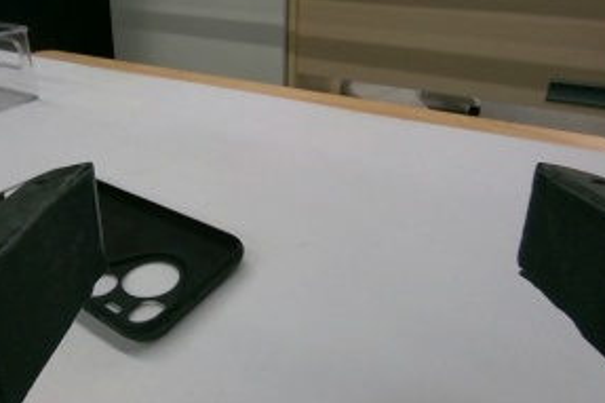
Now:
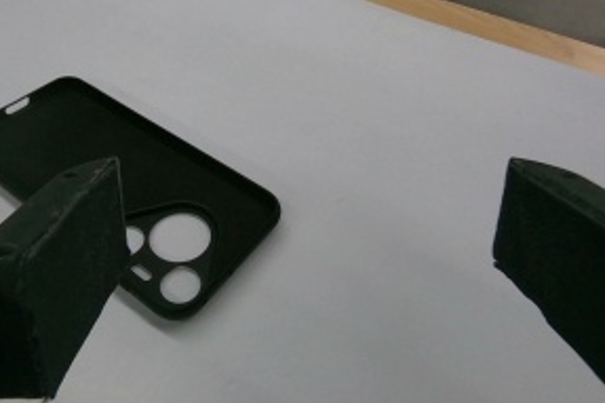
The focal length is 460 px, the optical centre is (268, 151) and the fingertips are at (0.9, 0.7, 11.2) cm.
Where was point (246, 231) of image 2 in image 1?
[212, 269]
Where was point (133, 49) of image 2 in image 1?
[122, 150]
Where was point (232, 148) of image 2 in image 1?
[207, 214]
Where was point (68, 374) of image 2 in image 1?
[31, 391]
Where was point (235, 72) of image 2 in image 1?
[211, 160]
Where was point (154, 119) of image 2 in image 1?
[131, 191]
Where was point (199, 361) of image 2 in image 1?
[163, 378]
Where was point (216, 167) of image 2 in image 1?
[185, 222]
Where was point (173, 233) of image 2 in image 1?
[145, 276]
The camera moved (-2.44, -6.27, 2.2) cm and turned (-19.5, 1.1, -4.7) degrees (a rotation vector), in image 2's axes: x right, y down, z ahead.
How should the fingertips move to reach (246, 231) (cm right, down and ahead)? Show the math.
Same point in image 1: (212, 269)
Lens distortion: small
Without the rotation = (212, 269) rotated by (19.5, -1.1, 4.7) degrees = (202, 105)
Parallax in y = 105 − 231 = -126 px
Pixels from centre = 105 − 151 = -46 px
Depth = (focal length × move down − pixels from centre × move ahead) / parallax = (460 × (-6.27) − (-46) × 2.2) / (-126) = (-2884.2 − (-101.2)) / (-126) = -2783 / (-126) = 22.1 cm
Right of the camera = (x − centre x) × depth / focal length = (246 − 268) × 22.1 / 460 = -1.1 cm
Down from the camera = (y − centre y) × depth / focal length = (231 − 151) × 22.1 / 460 = 3.8 cm
From the fingertips = (right, down, depth) − fingertips = (-1.1, 3.8, 22.1) − (0.9, 0.7, 11.2) = (-2.0, 3.1, 10.9) cm
Is that point where the fingertips would close? no
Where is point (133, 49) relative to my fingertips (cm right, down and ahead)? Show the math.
Same point in image 1: (122, 150)
Lens distortion: small
Without the rotation = (122, 150) rotated by (19.5, -1.1, 4.7) degrees = (109, -27)
Parallax in y = -27 − 49 = -76 px
Pixels from centre = -27 − 151 = -178 px
Depth = (focal length × move down − pixels from centre × move ahead) / parallax = (460 × (-6.27) − (-178) × 2.2) / (-76) = (-2884.2 − (-391.6)) / (-76) = -2492.6 / (-76) = 32.8 cm
Right of the camera = (x − centre x) × depth / focal length = (133 − 268) × 32.8 / 460 = -9.6 cm
Down from the camera = (y − centre y) × depth / focal length = (49 − 151) × 32.8 / 460 = -7.3 cm
From the fingertips = (right, down, depth) − fingertips = (-9.6, -7.3, 32.8) − (0.9, 0.7, 11.2) = (-10.5, -8.0, 21.6) cm
Is that point where the fingertips would close? no
